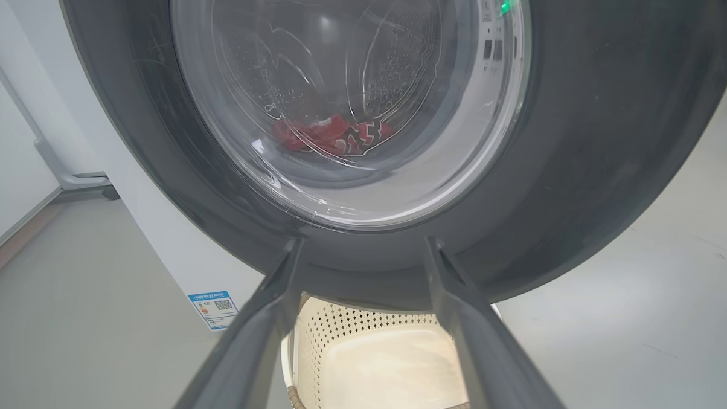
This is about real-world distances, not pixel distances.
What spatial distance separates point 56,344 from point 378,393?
62.9 cm

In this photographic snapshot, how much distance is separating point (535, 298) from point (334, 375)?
41.6cm

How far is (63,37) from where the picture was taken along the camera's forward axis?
0.25 meters

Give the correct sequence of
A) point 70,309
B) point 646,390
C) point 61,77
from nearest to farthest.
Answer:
point 61,77 < point 646,390 < point 70,309

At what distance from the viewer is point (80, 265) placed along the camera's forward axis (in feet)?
2.27

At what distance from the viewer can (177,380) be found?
18.40 inches

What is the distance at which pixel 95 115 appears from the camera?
28.4 cm

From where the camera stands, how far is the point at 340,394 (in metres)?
0.44

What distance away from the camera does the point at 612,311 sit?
54.5cm

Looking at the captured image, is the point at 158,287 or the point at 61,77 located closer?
the point at 61,77

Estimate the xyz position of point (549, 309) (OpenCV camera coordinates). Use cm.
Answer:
(36.0, 20.3, 55.7)

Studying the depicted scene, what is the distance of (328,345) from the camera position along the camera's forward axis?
1.618ft

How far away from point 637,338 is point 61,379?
40.55 inches

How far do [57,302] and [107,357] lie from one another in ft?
0.81

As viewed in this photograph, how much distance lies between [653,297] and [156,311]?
1.01 m

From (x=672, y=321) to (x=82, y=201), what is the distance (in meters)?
1.61

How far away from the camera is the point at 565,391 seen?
17.16 inches

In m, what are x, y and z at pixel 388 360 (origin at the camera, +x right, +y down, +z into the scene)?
(0.043, 0.267, 0.489)

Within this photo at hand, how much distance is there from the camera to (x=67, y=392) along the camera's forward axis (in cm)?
44.6

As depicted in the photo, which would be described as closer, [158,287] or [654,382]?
[654,382]

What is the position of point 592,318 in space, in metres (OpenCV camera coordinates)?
(0.433, 0.215, 0.537)

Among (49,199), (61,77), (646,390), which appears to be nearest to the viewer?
(61,77)

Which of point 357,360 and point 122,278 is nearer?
point 357,360
